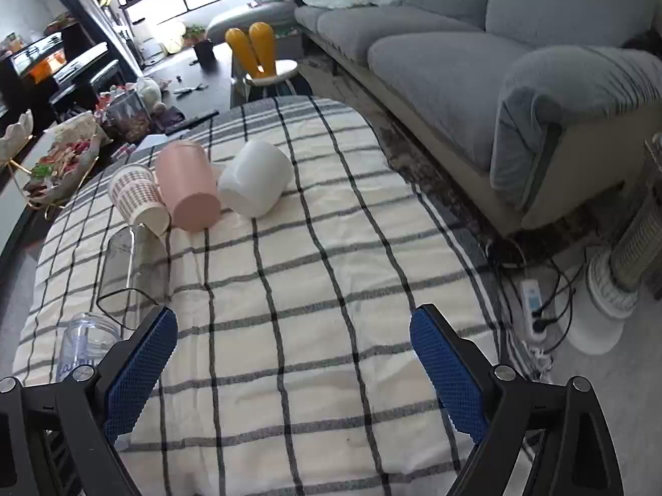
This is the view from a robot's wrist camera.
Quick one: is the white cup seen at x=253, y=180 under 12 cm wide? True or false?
true
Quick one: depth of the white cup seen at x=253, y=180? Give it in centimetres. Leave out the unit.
30.9
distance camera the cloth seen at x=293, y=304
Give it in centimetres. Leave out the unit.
26.3
